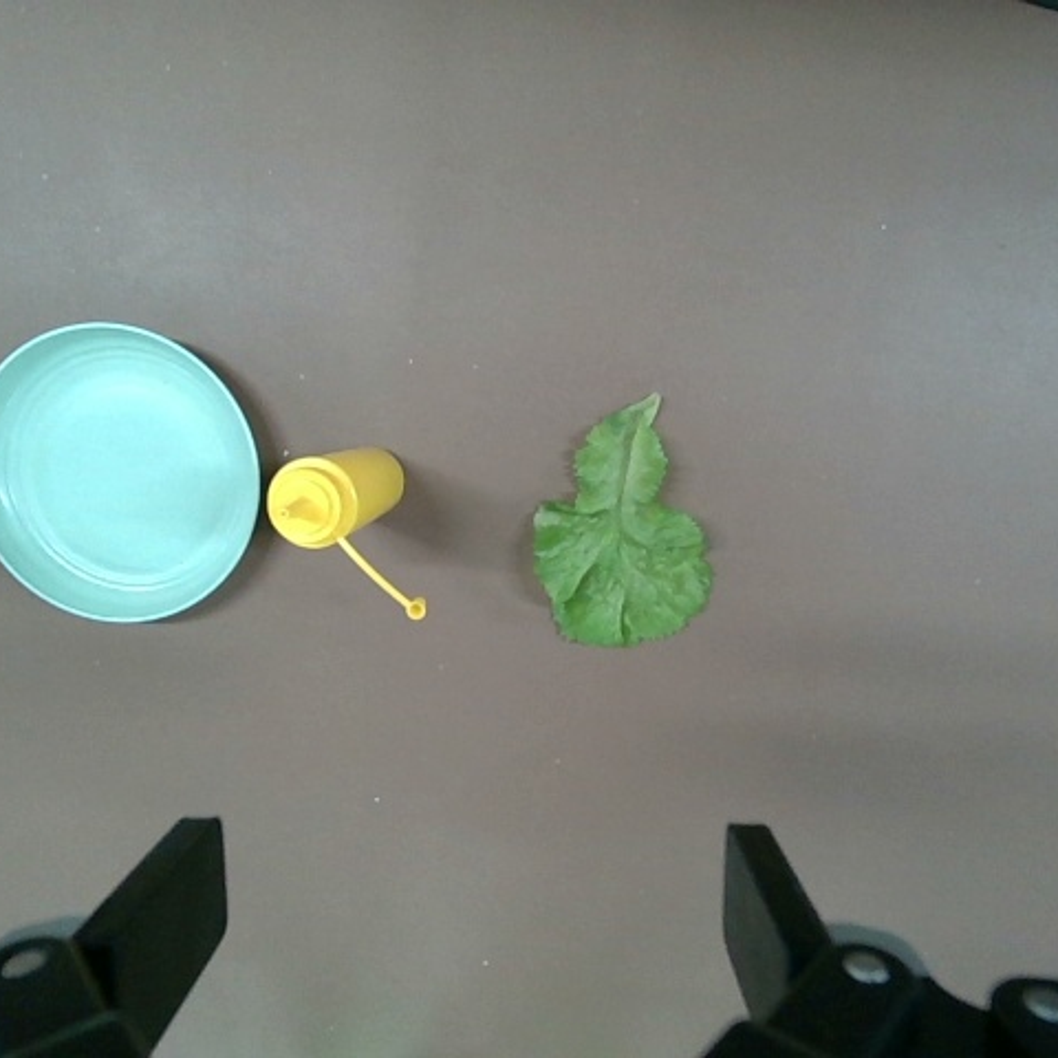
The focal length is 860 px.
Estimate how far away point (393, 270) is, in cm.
55.8
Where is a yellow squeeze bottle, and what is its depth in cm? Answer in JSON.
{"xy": [333, 492], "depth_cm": 43.2}
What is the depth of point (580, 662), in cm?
59.7
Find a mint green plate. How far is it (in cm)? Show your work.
Pixel: (111, 470)
Edges: (2, 363), (222, 582)
Size in the image = √((222 - 2)² + (582 - 363)²) = 310 px
True size ≈ 20.1 cm
Distance from the camera = focal length × true size / size in the image = 860 × 20.1 / 310 = 55.8 cm
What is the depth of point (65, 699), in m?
0.614
